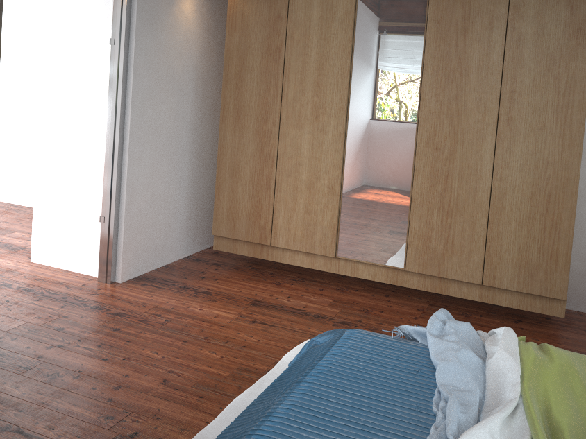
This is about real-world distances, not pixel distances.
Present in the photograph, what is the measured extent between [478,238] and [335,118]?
42.7 inches

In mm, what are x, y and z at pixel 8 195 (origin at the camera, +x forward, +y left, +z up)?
(5653, 2618, 224)

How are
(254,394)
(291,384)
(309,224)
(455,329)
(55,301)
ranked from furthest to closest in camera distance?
(309,224) → (55,301) → (254,394) → (455,329) → (291,384)

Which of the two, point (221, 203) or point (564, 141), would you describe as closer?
point (564, 141)

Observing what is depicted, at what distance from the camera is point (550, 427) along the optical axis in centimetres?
178

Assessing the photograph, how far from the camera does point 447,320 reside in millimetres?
2408

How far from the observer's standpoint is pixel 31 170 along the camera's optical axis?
5496 millimetres

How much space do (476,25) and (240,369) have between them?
218 centimetres

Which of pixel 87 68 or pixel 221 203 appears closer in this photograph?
pixel 87 68

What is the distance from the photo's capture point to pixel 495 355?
7.04 feet

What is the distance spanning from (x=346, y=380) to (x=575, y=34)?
221 cm

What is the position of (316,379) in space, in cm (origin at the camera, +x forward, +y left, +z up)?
(209, -8, -52)

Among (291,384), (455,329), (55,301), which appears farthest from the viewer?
(55,301)

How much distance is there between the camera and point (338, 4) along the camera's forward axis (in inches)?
139

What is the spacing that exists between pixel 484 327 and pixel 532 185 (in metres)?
0.84

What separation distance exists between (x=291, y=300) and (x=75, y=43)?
2.05 m

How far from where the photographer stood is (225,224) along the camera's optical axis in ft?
13.4

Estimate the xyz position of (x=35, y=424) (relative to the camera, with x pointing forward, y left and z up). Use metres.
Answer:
(2.28, 0.90, -0.71)

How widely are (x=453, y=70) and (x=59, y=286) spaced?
2.59m

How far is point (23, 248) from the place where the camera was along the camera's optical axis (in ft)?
14.1

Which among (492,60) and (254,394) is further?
(492,60)

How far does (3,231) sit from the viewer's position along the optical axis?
4.69 meters

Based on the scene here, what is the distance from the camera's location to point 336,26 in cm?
356
